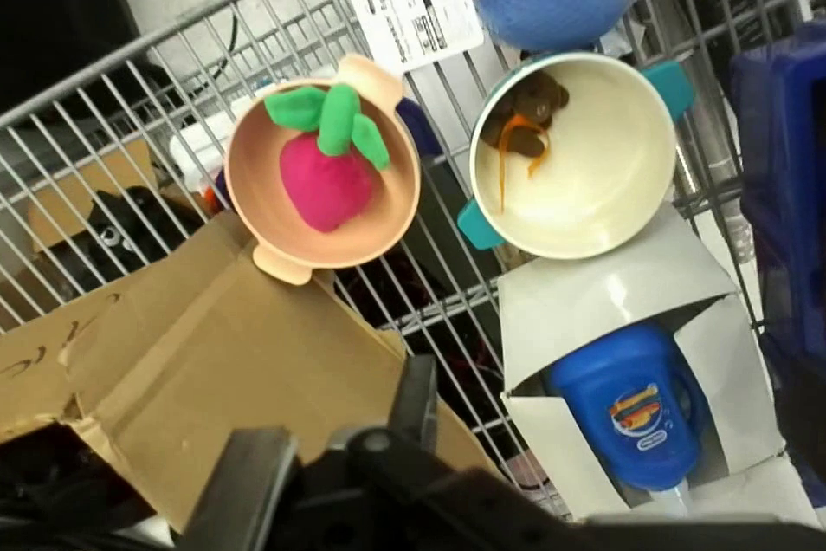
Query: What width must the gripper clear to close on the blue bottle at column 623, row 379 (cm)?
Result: roughly 7.1 centimeters
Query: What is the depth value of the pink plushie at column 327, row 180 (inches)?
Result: I'd say 15.1 inches.
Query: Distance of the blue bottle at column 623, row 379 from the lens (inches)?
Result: The blue bottle at column 623, row 379 sits about 14.0 inches away.
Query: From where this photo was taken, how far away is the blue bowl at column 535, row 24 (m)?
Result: I'd say 0.343 meters.
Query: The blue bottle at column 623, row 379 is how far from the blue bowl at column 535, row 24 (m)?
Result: Approximately 0.200 meters.
